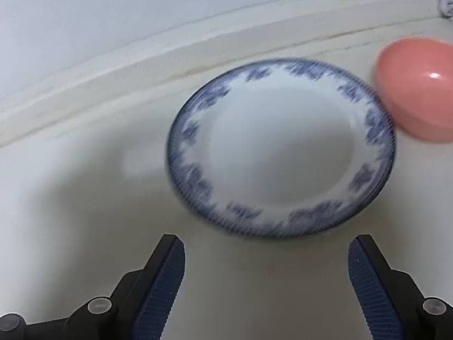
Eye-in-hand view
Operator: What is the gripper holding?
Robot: The gripper isn't holding anything.
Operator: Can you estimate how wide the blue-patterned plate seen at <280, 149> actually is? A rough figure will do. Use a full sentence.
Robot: In reality, the blue-patterned plate seen at <280, 149> is 0.22 m wide.
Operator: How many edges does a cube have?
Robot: Twelve edges
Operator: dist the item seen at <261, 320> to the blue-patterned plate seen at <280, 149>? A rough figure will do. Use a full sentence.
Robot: The segment joining the item seen at <261, 320> and the blue-patterned plate seen at <280, 149> has a length of 0.16 m.
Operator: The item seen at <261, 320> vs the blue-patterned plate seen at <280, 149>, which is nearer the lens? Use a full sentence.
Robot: Of the item seen at <261, 320> and the blue-patterned plate seen at <280, 149>, the lower depth value goes to the item seen at <261, 320>.
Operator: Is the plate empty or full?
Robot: Empty
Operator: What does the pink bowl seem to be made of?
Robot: Shiny plastic
